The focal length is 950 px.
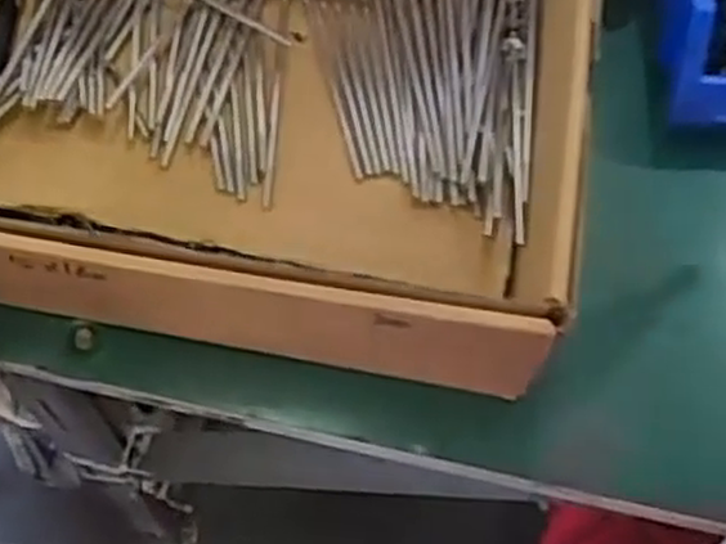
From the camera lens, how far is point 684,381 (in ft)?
1.599

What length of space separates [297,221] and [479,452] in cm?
13.8

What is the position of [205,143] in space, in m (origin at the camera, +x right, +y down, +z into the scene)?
(-0.079, -0.065, 0.470)

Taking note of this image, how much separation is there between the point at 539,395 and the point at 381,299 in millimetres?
123

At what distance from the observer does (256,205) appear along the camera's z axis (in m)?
0.455

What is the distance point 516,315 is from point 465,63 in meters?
0.173

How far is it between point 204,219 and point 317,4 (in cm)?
15.8

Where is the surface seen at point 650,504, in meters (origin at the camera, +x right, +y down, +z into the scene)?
(0.130, 0.106, 0.458)

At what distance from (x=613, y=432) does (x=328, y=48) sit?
0.805 feet

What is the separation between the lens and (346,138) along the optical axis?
48.1 centimetres

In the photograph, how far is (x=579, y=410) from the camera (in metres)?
0.473

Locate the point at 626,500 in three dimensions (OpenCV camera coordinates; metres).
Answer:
(0.120, 0.105, 0.460)

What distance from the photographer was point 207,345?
18.55 inches

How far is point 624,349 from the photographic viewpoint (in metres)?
0.493

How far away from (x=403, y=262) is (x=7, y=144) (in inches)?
8.18

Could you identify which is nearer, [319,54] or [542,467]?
[542,467]

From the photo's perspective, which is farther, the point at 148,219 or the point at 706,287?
the point at 706,287

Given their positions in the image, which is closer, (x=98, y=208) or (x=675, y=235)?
(x=98, y=208)

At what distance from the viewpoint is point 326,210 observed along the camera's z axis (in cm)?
45.7

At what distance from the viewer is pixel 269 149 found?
0.469m

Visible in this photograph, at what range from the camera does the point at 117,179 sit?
1.488ft
